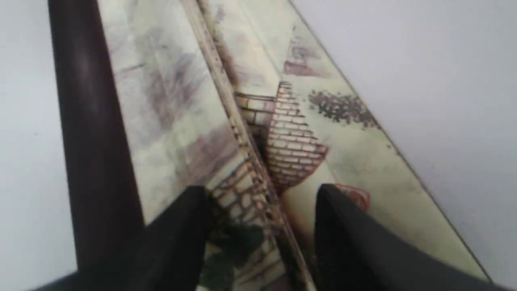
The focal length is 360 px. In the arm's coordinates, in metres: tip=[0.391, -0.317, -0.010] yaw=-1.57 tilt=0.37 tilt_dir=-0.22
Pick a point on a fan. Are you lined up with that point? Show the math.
Fan: at (290, 138)
Going straight down, the gripper lands at: (259, 212)
Offset right in the picture ≈ 0.013 m
Offset up in the picture ≈ 0.025 m
Picture right, in the arm's axes = (cos(yaw), sin(yaw)) = (cos(-1.57), sin(-1.57)) = (0.001, -1.000)
Picture up, in the arm's axes = (-sin(yaw), cos(yaw)) = (1.000, 0.001)
Move = offset right * picture right + offset up * picture up = 0.013 * (0.001, -1.000) + 0.025 * (1.000, 0.001) = (0.025, -0.013) m
Target = tip + move = (0.391, -0.317) + (0.025, -0.013) = (0.416, -0.330) m
Length of the move = sqrt(0.025^2 + (-0.013)^2) = 0.028 m
Lined up (within 0.02 m)? 0.028 >= 0.02, so no
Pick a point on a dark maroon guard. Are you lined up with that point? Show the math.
Dark maroon guard: at (89, 133)
Going straight down, the gripper lands at: (259, 212)
Offset right in the picture ≈ -0.058 m
Offset up in the picture ≈ 0.027 m
Picture right, in the arm's axes = (cos(yaw), sin(yaw)) = (cos(-1.57), sin(-1.57)) = (0.001, -1.000)
Picture up, in the arm's axes = (-sin(yaw), cos(yaw)) = (1.000, 0.001)
Move = offset right * picture right + offset up * picture up = -0.058 * (0.001, -1.000) + 0.027 * (1.000, 0.001) = (0.027, 0.058) m
Target = tip + move = (0.391, -0.317) + (0.027, 0.058) = (0.418, -0.259) m
Length of the move = sqrt(0.027^2 + 0.058^2) = 0.064 m
Lined up (within 0.02 m)? 0.064 >= 0.02, so no
